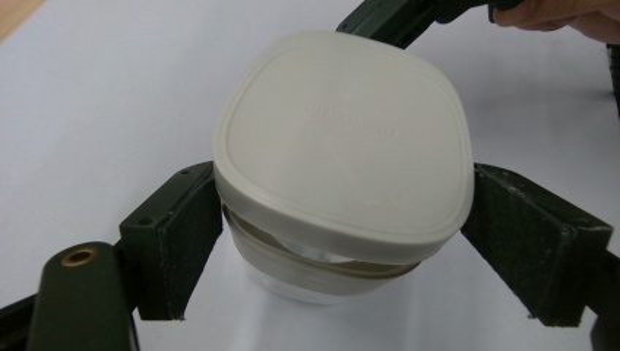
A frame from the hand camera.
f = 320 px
Q: How wide do my fingers need to spread to hold the lid, in inches?
A: 2.6
Q: Depth reading at the lid, in inches?
A: 3.2
